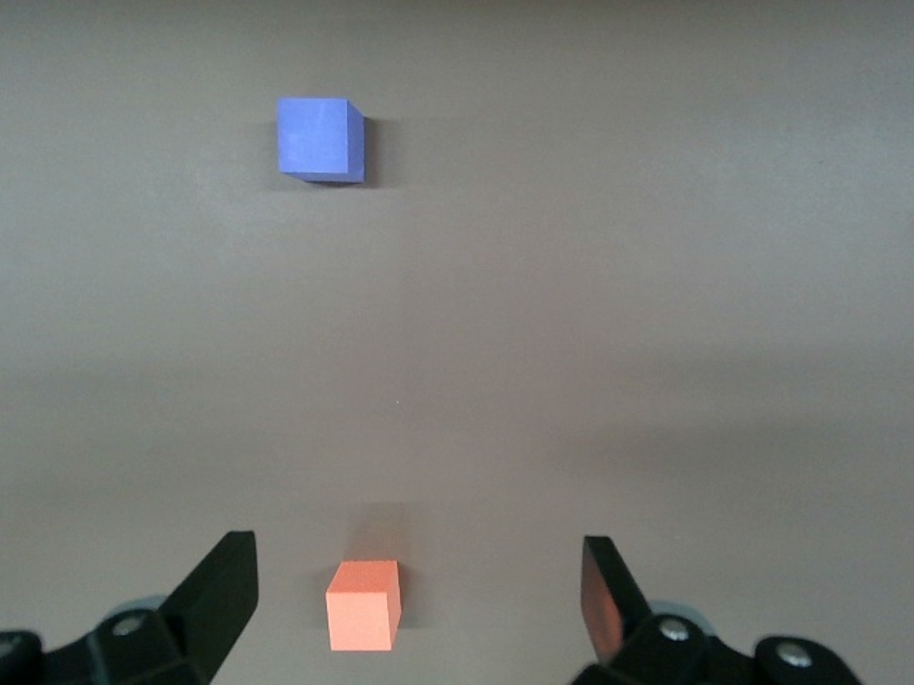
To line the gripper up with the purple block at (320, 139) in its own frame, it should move 103 mm to the left and 196 mm up.
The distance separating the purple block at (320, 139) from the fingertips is 391 mm.
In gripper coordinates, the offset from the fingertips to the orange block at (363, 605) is 80 mm to the left, 235 mm down and 345 mm forward.
